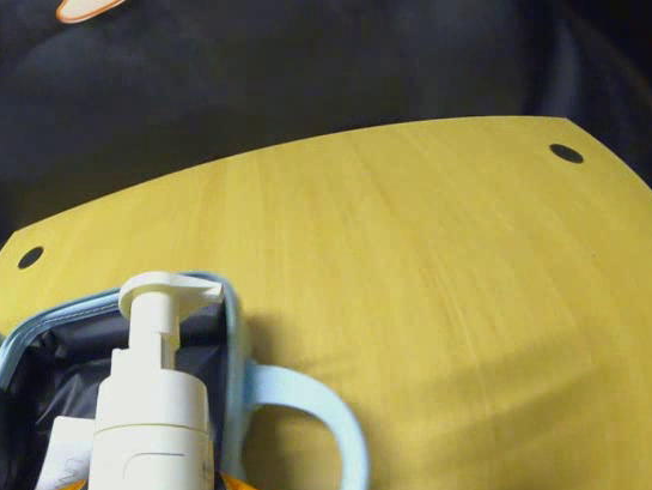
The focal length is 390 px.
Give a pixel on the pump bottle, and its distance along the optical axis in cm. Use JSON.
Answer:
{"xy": [151, 485], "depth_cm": 8.4}

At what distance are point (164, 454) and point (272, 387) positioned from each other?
127 millimetres

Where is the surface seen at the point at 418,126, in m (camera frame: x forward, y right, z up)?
(0.623, 0.178, 0.229)

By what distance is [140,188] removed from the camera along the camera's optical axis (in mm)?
593

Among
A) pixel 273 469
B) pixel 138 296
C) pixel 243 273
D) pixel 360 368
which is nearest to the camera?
pixel 138 296

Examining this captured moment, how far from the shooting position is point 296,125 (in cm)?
61.3

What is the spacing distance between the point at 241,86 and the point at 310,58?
0.408 ft

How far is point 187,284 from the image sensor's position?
0.529 ft

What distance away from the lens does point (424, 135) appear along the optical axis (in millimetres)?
592

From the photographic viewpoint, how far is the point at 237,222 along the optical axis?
0.46 m

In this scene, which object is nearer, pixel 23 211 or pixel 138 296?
pixel 138 296

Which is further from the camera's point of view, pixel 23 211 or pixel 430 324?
pixel 23 211

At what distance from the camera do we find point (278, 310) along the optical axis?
0.34 meters

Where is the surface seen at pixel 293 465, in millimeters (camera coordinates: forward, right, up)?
(220, -9, -163)

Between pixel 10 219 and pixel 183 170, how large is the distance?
0.36 m

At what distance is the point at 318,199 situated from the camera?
477 mm

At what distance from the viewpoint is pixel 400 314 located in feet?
1.05

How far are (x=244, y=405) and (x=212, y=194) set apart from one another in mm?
394
